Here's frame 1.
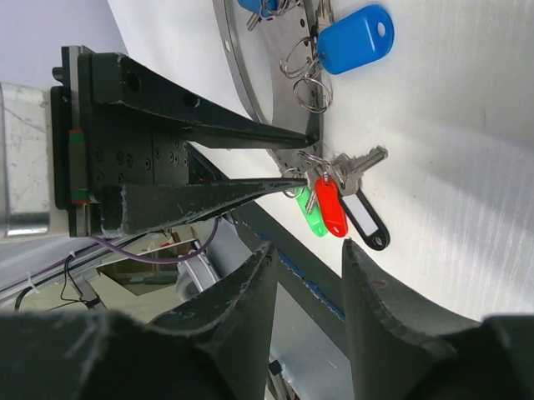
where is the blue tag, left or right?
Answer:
right
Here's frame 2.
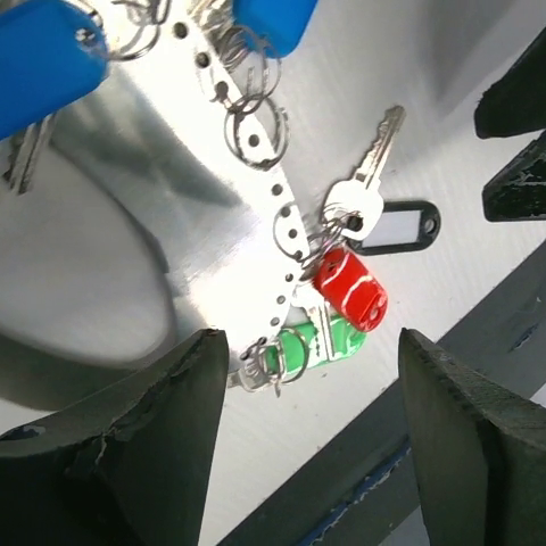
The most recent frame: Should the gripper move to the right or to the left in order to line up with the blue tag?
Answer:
left
